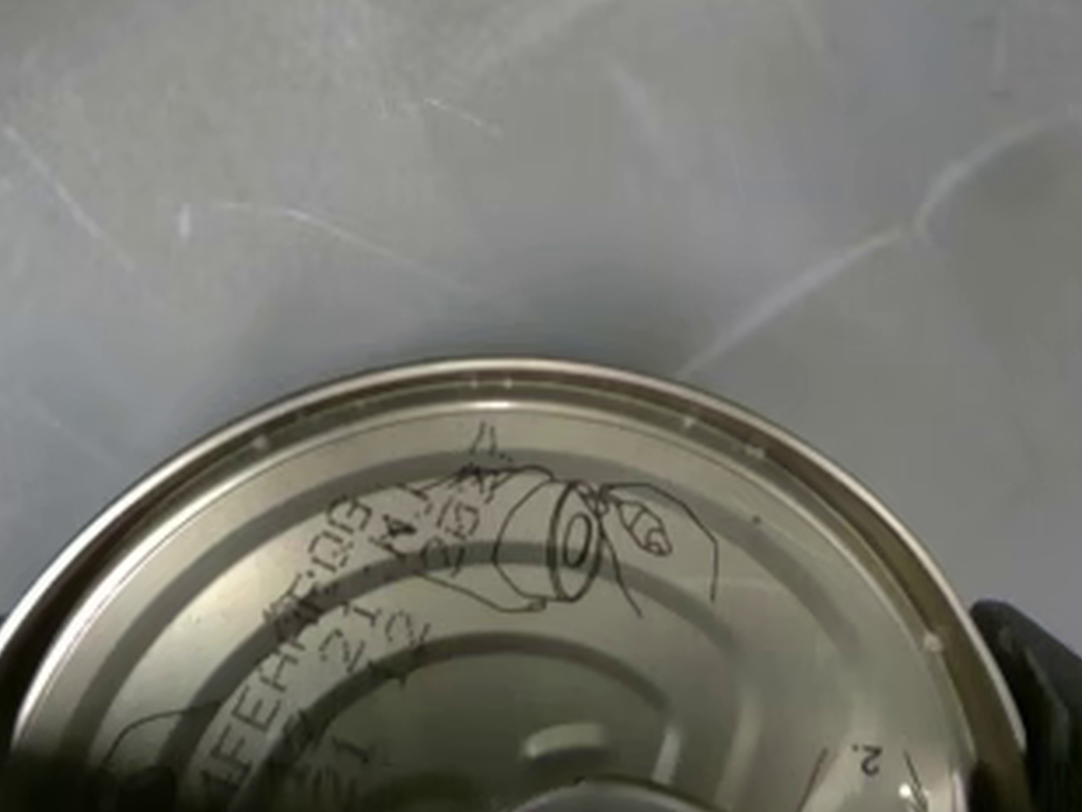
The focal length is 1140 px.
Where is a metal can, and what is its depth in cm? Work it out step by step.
Location: (495, 582)
Edges: (6, 629), (972, 632)
Size in pixels = √((972 − 6)² + (632 − 629)²) = 966 px
Real size ≈ 7.0 cm
Depth = focal length × real size ÷ size in pixels = 1140 × 7.0 ÷ 966 = 8.3 cm
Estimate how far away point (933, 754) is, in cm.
8.1
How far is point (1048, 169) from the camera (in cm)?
12.3
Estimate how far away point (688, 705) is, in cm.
8.2
